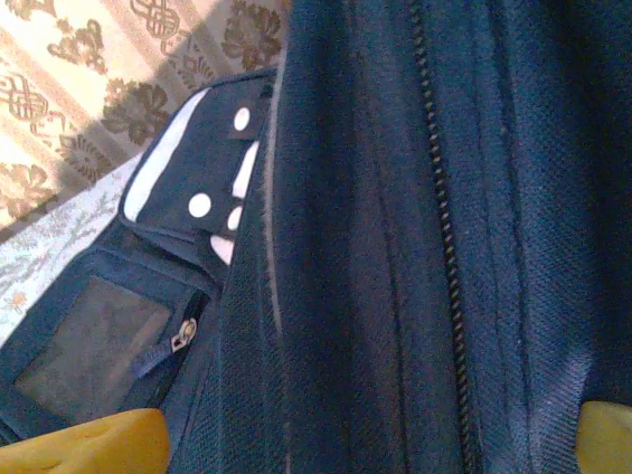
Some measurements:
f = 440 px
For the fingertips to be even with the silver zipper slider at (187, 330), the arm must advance 12.8 cm.
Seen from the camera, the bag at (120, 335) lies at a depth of 25.8 cm.
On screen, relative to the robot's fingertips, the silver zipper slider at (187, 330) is higher.
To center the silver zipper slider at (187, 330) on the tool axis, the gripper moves 9.7 cm to the left and 6.1 cm down.
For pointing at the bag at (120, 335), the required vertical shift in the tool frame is down.
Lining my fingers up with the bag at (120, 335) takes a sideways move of 14.7 cm to the left.
